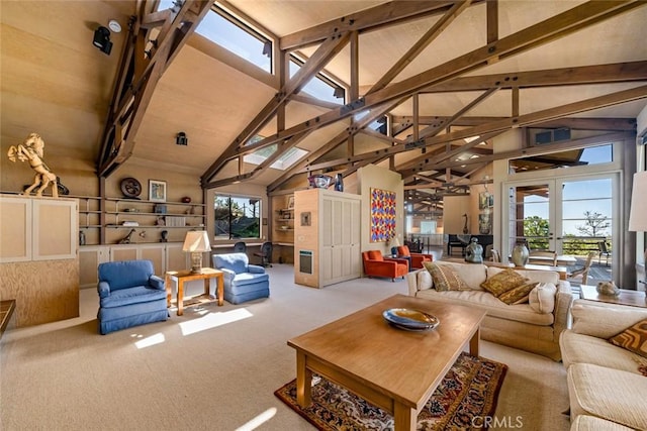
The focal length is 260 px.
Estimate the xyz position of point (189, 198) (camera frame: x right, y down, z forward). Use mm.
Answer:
(-3852, -494, 7590)

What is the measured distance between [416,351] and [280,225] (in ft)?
26.9

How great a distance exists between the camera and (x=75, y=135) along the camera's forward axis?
537 centimetres

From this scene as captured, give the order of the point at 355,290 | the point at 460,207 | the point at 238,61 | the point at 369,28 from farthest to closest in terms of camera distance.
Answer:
the point at 460,207 > the point at 355,290 > the point at 238,61 > the point at 369,28

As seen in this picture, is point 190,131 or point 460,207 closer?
point 190,131

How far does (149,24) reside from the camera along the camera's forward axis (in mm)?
3516

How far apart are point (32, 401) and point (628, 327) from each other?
4.47 m

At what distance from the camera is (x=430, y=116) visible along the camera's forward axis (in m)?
6.49

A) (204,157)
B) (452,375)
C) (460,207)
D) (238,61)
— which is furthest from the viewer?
(460,207)

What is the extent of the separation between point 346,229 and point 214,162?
13.6 ft

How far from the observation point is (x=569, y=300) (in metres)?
2.69

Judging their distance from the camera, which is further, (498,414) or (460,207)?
(460,207)

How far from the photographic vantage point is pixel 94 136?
5547 mm

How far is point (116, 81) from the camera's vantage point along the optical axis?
4496mm

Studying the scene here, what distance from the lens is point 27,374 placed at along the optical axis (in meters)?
2.36

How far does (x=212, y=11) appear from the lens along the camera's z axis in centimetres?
436

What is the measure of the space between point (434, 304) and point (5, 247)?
5.29 m

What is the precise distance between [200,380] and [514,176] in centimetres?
761

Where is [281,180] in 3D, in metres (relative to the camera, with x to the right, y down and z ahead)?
(-1.46, -1.23, 9.16)

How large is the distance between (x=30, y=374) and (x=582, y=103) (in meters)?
7.23

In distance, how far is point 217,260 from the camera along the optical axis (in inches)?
189

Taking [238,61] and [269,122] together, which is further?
[269,122]

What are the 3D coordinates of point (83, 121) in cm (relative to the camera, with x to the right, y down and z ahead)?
(-464, -182, 510)
